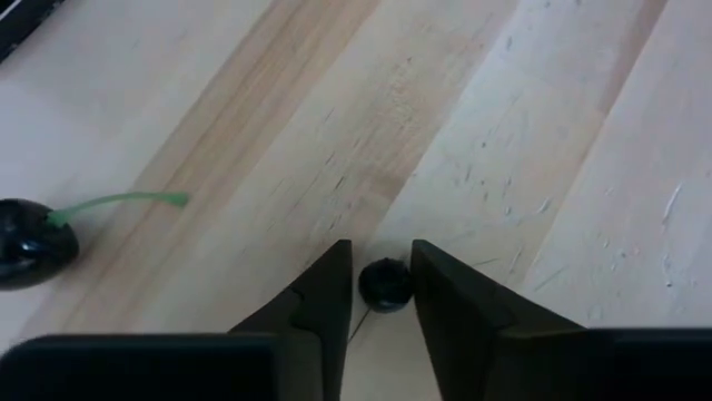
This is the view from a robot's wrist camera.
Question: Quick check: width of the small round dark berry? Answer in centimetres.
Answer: 1.5 cm

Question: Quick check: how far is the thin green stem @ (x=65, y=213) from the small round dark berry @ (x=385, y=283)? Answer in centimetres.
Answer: 9.7 cm

